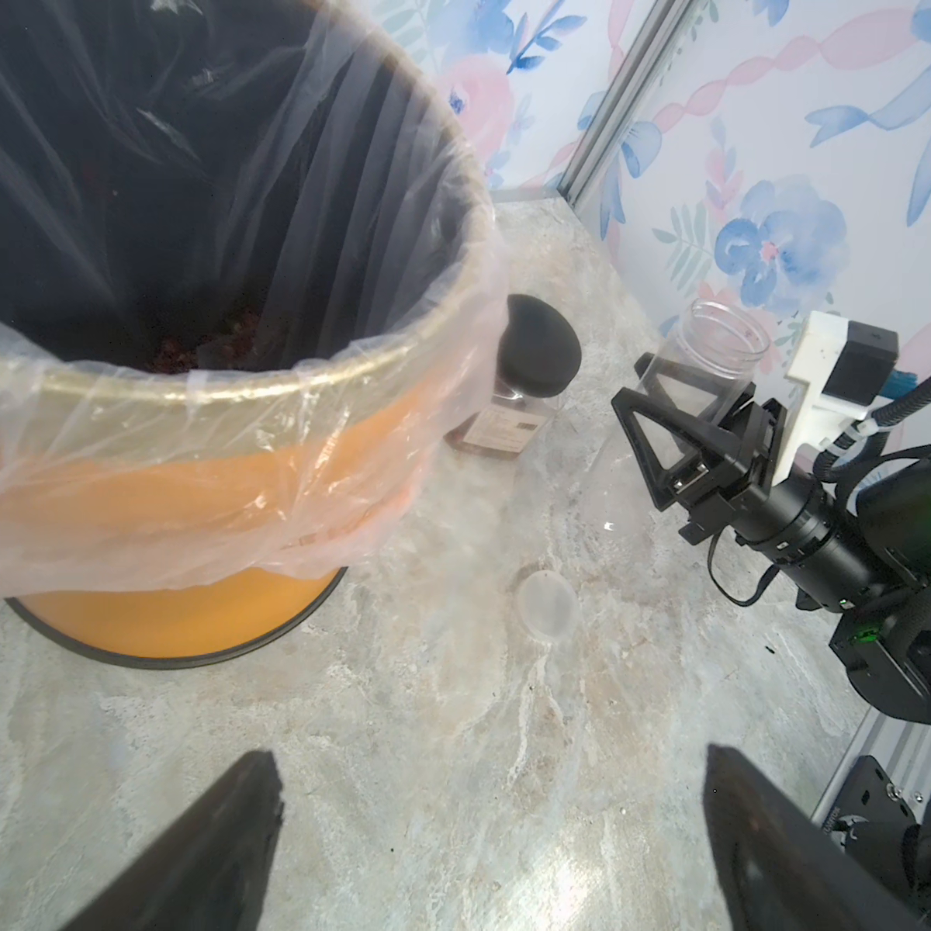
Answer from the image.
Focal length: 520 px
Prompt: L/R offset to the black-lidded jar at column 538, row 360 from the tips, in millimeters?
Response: right: 34mm

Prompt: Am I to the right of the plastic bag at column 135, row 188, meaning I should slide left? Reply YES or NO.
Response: YES

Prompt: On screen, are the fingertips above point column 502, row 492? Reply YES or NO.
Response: NO

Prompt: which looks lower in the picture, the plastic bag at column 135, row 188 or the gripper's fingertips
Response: the gripper's fingertips

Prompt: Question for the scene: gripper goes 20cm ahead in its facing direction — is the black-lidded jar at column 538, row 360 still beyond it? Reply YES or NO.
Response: YES

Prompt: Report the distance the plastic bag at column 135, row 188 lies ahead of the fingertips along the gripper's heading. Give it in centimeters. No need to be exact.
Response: 25cm

